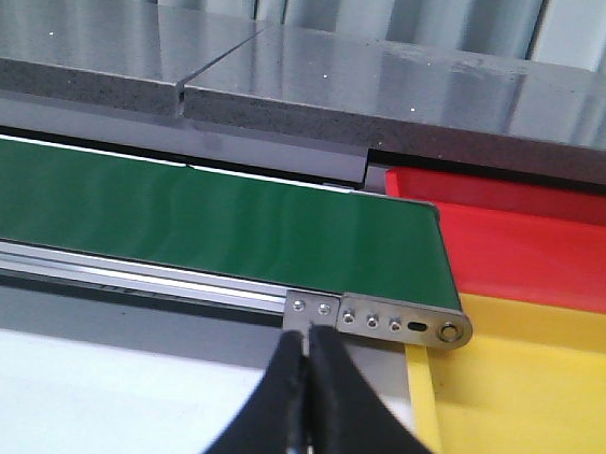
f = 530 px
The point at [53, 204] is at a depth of 37.7cm.
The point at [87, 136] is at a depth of 65.6cm.
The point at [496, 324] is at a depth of 41.0cm.
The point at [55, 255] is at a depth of 32.9cm.
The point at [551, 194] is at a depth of 60.7cm.
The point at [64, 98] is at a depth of 62.0cm.
